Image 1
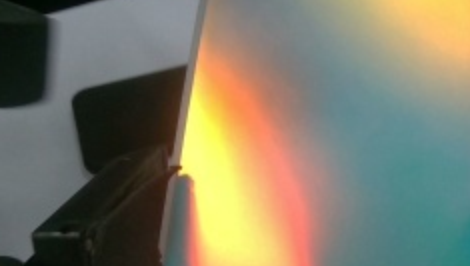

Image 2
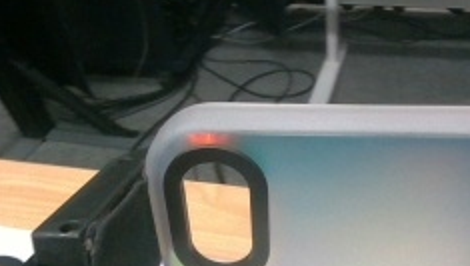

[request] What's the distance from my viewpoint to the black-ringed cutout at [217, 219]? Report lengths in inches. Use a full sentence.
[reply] The black-ringed cutout at [217, 219] has a depth from the camera of 15.9 inches.
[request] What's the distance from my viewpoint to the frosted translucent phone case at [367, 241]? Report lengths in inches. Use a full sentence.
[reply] The frosted translucent phone case at [367, 241] is at a depth of 3.0 inches.
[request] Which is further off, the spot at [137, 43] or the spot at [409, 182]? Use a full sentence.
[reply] Between the spot at [137, 43] and the spot at [409, 182], the object deeper in the scene is the spot at [137, 43].
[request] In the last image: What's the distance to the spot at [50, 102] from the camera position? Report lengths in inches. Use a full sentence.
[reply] In camera coordinates, the spot at [50, 102] has a depth of 63.2 inches.
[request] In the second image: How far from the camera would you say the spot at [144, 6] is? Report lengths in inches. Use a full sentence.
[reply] The photo places the spot at [144, 6] at a depth of 57.5 inches.
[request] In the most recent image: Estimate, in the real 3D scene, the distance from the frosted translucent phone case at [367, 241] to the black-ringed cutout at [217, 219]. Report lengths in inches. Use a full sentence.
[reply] The straight-line distance between the frosted translucent phone case at [367, 241] and the black-ringed cutout at [217, 219] is 13.2 inches.
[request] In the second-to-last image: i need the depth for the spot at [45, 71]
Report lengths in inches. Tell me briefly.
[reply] The depth of the spot at [45, 71] is 3.9 inches.
